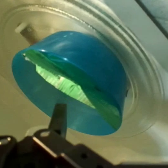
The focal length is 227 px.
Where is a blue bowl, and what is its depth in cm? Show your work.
Position in the image: (85, 54)
Endpoints: (24, 49), (123, 106)
Span in pixels = √((123 - 24)² + (106 - 49)²) = 114 px
True span ≈ 9.6 cm
Depth = focal length × true span / span in pixels = 227 × 9.6 / 114 = 19.1 cm
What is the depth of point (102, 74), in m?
0.184
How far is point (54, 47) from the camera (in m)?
0.187
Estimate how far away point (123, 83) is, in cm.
21.4
